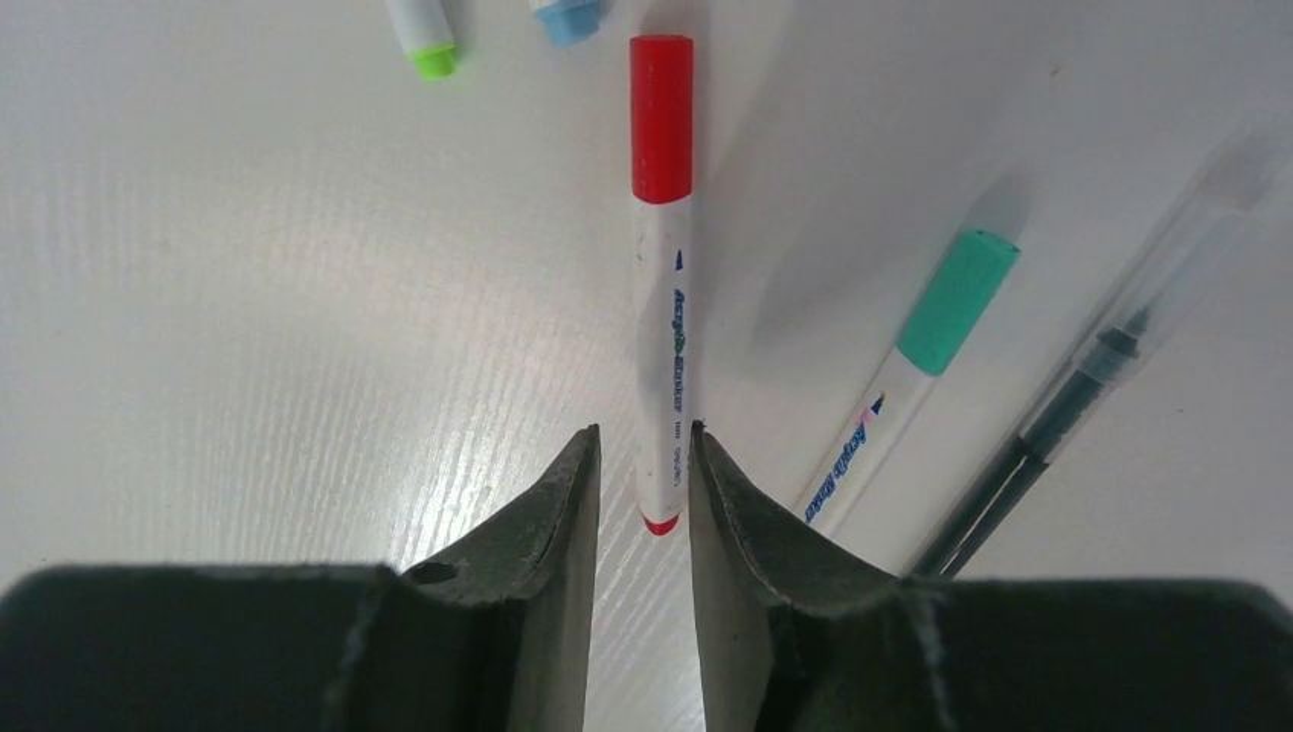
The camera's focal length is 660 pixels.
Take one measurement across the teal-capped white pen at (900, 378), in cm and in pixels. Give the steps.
True size ≈ 1.2 cm
Edges: (881, 366), (925, 394)
Size in the image = √((925 − 881)² + (394 − 366)²) = 52 px
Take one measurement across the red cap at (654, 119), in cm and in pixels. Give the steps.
True size ≈ 1.2 cm
Edges: (632, 119), (691, 119)
Size in the image = 691 − 632 = 59 px
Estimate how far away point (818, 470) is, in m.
0.176
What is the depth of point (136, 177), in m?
0.159
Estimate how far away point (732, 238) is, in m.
0.147
